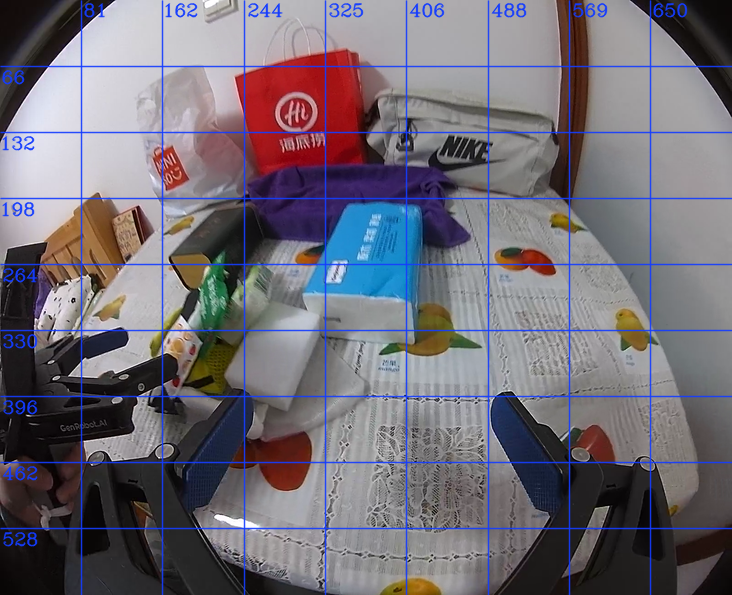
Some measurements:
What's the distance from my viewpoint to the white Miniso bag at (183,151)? approx. 15.2 inches
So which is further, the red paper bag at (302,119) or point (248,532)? the red paper bag at (302,119)
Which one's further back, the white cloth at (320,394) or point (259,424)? the white cloth at (320,394)
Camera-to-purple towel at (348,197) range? approx. 17.3 inches
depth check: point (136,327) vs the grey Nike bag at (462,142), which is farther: the grey Nike bag at (462,142)
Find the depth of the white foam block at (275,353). approx. 7.9 inches
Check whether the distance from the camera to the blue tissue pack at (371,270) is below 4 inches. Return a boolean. false
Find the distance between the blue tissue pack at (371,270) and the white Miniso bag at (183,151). approx. 19.0 inches
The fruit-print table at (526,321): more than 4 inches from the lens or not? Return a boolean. true
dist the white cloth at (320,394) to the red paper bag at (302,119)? approx. 19.4 inches
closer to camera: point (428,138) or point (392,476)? point (392,476)
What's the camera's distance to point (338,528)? approx. 5.6 inches
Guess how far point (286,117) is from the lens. approx. 17.0 inches
